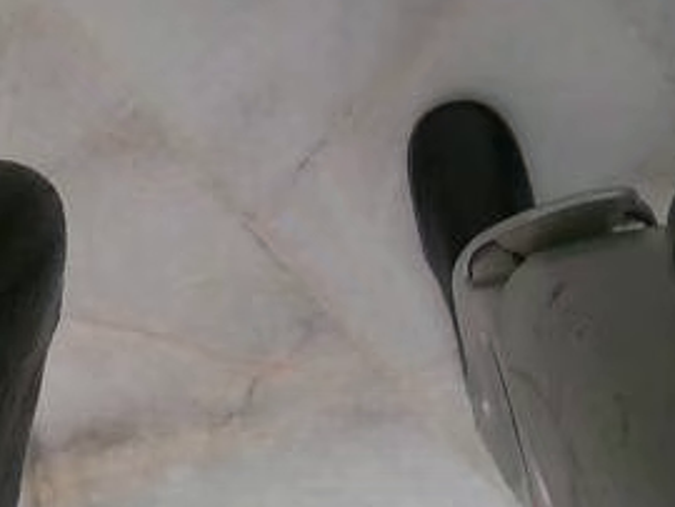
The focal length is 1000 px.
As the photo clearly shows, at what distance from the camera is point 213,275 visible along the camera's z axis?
0.625m

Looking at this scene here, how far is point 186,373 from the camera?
2.095 ft

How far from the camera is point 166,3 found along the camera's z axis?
0.591 metres

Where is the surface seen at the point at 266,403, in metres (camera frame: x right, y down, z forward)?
(-0.044, 0.094, 0.639)

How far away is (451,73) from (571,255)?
0.361m

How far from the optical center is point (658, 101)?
1.928 feet

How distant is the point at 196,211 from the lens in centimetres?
61.7

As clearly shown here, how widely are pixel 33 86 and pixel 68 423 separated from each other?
0.715 feet

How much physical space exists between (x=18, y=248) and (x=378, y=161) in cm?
52.2

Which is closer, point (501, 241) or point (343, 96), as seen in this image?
point (501, 241)

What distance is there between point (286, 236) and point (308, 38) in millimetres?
121

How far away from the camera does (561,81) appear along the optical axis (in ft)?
1.930

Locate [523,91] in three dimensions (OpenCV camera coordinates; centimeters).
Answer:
(11.1, -9.6, 59.0)

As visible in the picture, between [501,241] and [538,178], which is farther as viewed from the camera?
[538,178]

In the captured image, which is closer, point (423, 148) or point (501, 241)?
point (501, 241)

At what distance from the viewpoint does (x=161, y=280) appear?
2.059 ft

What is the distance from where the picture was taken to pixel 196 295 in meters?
0.628

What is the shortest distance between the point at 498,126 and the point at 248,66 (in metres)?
0.153

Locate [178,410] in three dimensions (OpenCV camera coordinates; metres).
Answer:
(-0.100, 0.100, 0.644)

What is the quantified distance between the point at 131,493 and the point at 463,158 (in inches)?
11.99

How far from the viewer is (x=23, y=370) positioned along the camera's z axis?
0.086m
